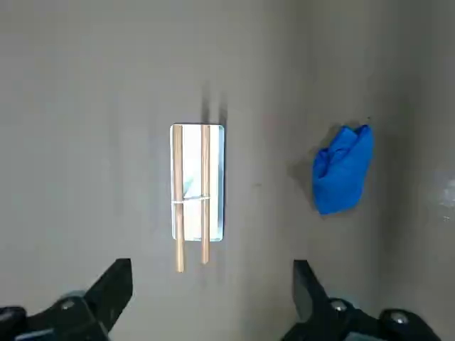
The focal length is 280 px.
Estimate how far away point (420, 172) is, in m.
0.558
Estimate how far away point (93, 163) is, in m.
0.565
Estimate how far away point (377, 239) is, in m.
0.583
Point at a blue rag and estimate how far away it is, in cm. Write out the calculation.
Pixel: (340, 166)
Opposite edges: (327, 214), (351, 129)
Size in the image = sqrt((351 - 327)^2 + (214 - 129)^2) = 88 px
Actual size: about 17.4 cm
Depth = focal length * actual size / size in the image = 280 * 17.4 / 88 = 55.4 cm
